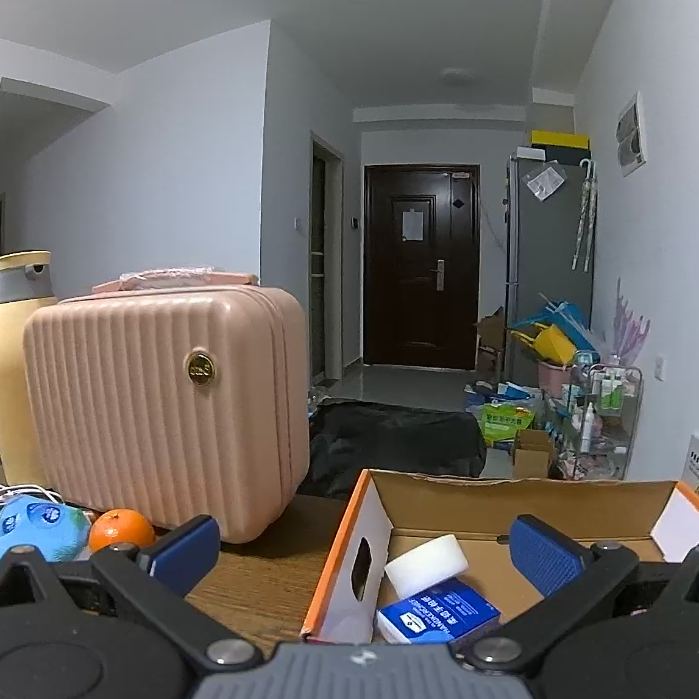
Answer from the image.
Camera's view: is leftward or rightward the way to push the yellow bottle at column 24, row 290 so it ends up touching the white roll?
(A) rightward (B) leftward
A
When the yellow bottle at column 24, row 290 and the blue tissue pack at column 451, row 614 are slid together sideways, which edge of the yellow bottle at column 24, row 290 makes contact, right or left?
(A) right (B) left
A
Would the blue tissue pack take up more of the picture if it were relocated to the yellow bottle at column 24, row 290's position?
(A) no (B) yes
A
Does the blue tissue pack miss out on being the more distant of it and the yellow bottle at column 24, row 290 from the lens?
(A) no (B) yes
B
